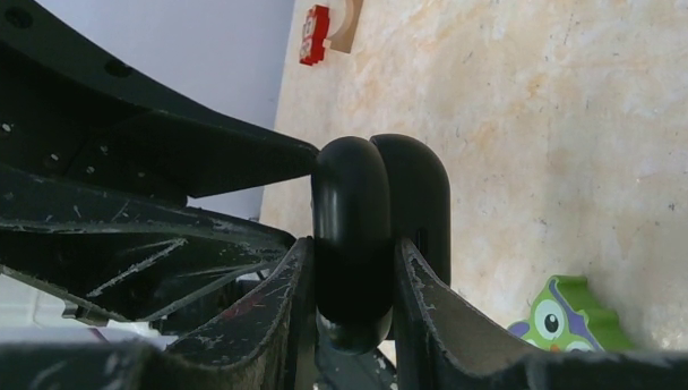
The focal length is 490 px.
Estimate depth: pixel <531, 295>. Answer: Around 25.3 centimetres.
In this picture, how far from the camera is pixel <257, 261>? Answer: Around 16.5 centimetres.
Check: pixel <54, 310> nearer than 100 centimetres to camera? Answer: Yes.
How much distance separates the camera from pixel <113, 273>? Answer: Around 18.1 centimetres.
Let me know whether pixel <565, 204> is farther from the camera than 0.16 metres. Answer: Yes.
